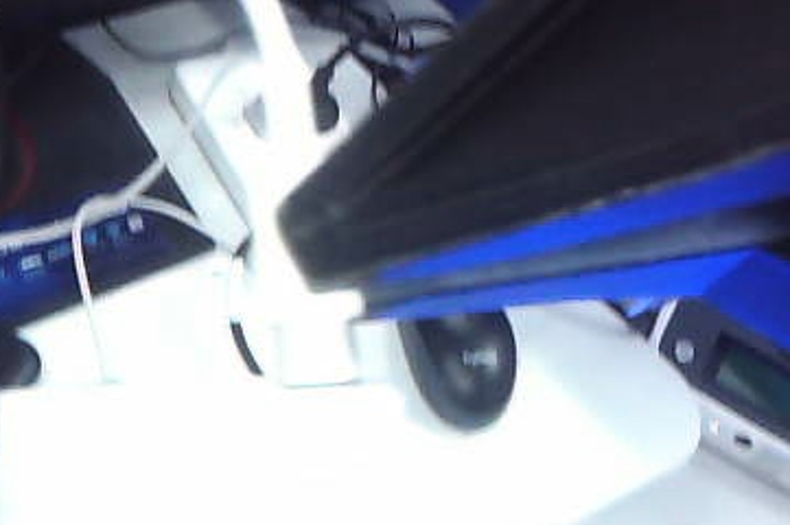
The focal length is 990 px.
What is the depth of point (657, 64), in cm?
9.3
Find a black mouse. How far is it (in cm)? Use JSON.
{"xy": [462, 357], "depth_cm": 53.7}
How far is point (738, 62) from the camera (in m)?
0.092
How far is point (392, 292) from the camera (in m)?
0.103
